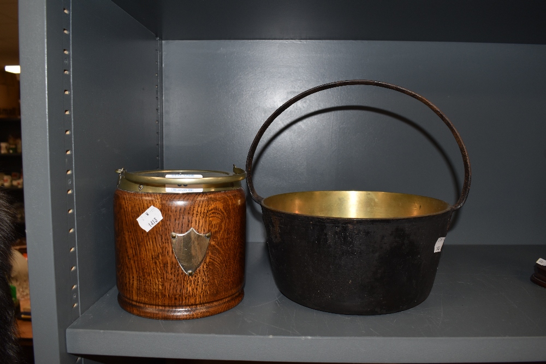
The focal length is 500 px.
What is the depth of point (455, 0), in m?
0.722
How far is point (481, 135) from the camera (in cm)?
98.4
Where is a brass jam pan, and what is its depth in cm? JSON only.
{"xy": [355, 237], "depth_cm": 60.9}
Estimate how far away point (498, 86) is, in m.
0.978
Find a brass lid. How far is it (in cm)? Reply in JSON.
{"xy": [180, 180], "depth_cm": 61.2}
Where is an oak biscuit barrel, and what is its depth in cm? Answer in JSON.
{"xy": [179, 242], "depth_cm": 60.9}
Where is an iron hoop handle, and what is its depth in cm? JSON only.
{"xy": [367, 83], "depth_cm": 72.4}
